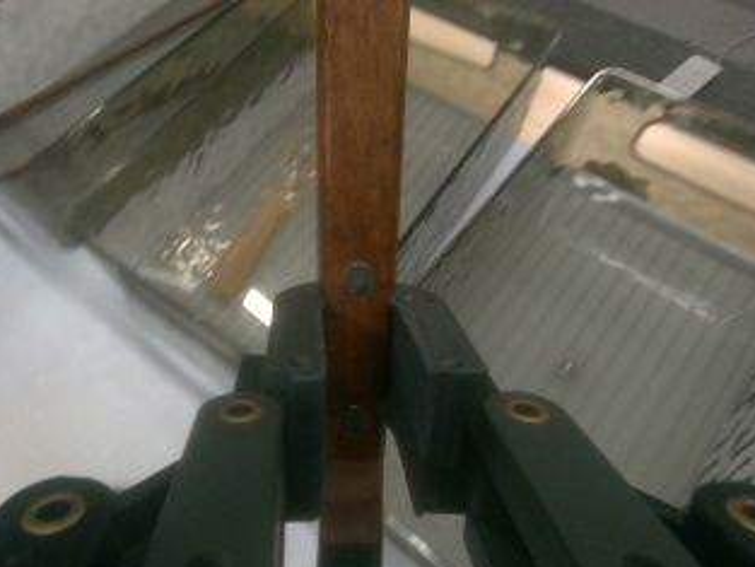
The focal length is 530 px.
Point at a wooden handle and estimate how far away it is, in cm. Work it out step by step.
Location: (240, 259)
Opposite edges: (219, 290), (292, 194)
Size in the image = √((292 - 219)² + (290 - 194)²) = 121 px
Actual size ≈ 8.2 cm
Distance = focal length × actual size / size in the image = 530 × 8.2 / 121 = 35.9 cm
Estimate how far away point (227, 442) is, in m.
0.063
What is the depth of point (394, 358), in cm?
9.0
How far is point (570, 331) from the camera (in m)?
0.297
